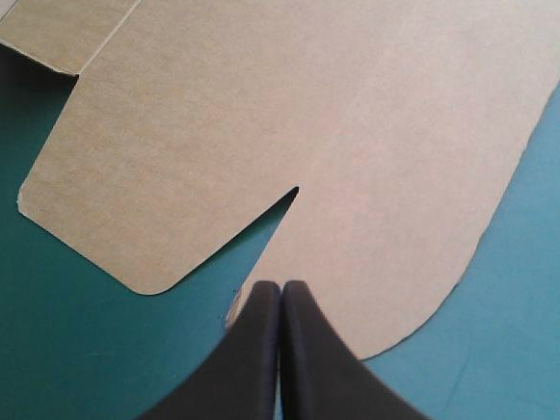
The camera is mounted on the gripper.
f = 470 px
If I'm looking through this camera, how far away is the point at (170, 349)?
Approximately 24.2 cm.

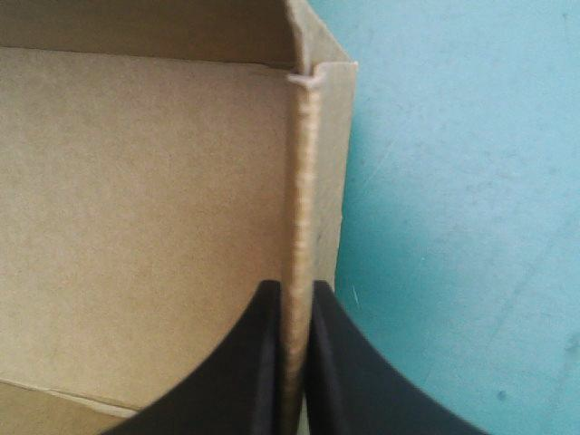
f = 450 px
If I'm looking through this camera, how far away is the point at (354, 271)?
Approximately 20.6 cm.

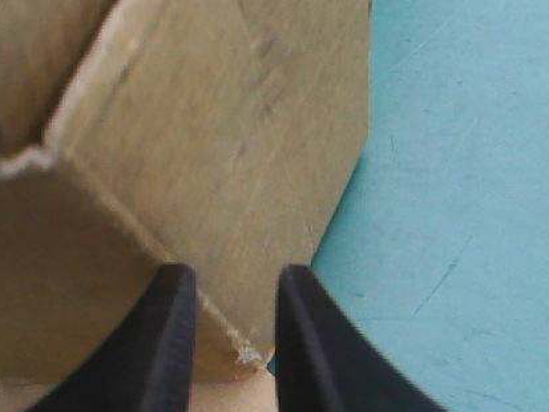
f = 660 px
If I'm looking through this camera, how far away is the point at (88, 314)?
Approximately 15.0 cm.

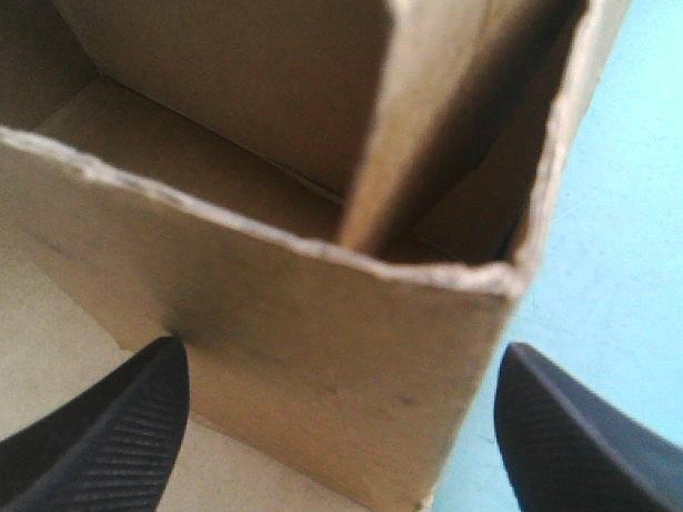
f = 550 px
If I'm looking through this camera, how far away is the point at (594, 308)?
Approximately 24.8 cm.

